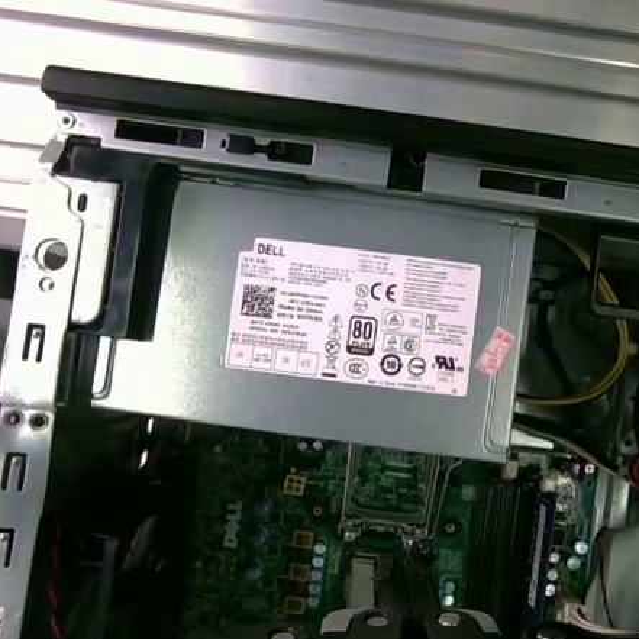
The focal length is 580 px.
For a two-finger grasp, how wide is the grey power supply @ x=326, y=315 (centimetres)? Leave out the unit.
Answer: 7.9
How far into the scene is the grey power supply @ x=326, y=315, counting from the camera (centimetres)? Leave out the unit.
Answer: 18.3
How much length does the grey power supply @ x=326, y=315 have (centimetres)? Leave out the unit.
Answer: 11.6
